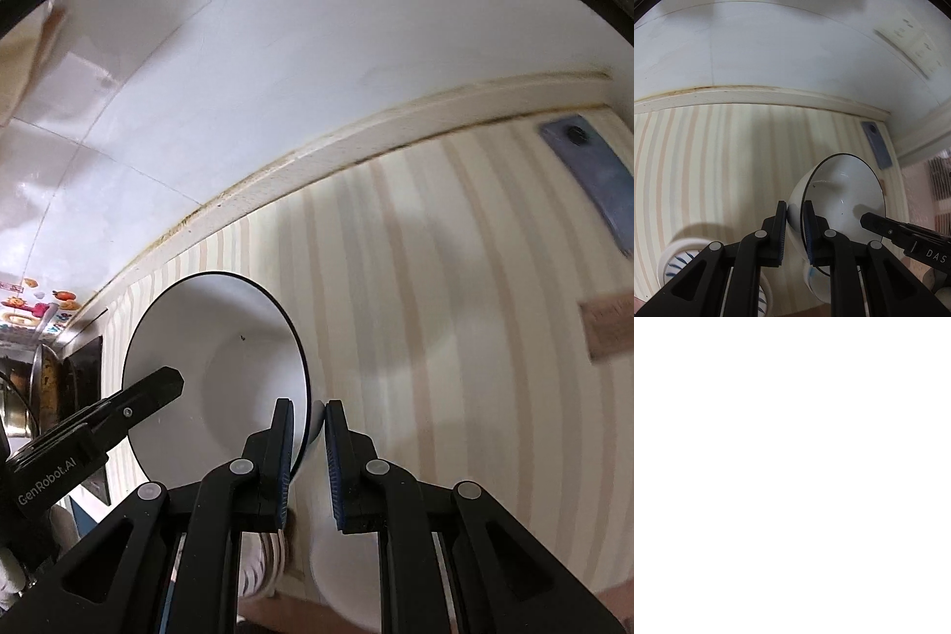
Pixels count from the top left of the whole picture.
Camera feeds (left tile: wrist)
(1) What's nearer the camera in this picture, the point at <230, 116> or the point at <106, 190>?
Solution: point at <230, 116>
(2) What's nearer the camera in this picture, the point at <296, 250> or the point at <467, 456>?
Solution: point at <467, 456>
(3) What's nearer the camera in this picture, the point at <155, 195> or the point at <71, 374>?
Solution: point at <155, 195>
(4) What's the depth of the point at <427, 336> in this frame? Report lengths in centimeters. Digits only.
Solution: 22.7
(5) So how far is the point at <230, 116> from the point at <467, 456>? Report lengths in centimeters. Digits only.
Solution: 34.9
